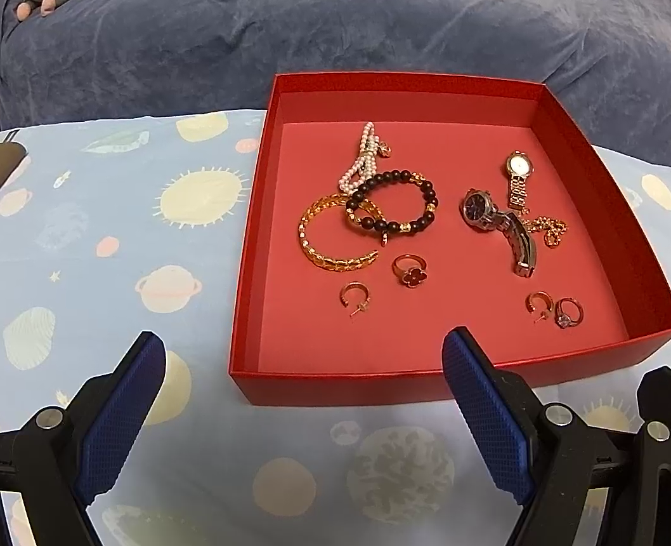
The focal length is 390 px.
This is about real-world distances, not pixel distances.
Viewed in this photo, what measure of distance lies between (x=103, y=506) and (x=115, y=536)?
18 mm

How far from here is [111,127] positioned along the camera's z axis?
0.320 meters

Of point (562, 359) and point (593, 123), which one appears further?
point (593, 123)

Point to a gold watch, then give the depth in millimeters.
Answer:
[517,179], 275 millimeters

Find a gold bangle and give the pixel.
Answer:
[331,237]

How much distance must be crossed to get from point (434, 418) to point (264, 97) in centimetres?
69.5

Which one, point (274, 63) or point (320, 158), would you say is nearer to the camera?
point (320, 158)

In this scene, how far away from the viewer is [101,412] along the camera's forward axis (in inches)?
2.67

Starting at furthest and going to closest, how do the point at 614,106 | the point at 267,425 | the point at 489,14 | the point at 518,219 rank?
the point at 614,106 → the point at 489,14 → the point at 518,219 → the point at 267,425

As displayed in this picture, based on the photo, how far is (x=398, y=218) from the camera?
260 mm

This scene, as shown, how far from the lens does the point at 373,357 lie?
20.6 cm

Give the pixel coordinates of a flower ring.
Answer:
(410, 271)

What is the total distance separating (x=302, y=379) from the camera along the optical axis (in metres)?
0.152

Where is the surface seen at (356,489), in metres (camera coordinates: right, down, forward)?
(0.011, 0.103, 0.167)

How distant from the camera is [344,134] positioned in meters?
0.308

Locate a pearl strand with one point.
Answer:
(359, 166)

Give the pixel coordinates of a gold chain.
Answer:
[548, 227]

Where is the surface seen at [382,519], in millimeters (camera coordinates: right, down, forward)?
(24, 116, 158)

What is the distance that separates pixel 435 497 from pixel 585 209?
226 millimetres

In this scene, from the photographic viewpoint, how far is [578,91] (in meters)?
0.622

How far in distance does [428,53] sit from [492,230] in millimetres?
520

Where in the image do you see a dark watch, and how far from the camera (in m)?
[500,225], 0.253 m

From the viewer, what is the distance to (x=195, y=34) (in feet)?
2.033
